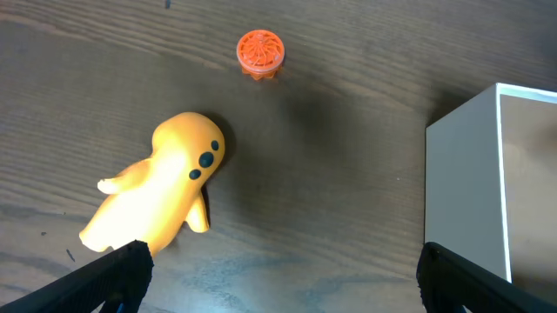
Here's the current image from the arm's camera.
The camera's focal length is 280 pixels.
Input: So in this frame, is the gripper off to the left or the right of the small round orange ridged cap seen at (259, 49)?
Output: right
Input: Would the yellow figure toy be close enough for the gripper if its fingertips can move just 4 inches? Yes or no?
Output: no
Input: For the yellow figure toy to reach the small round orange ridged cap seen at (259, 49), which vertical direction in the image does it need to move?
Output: up
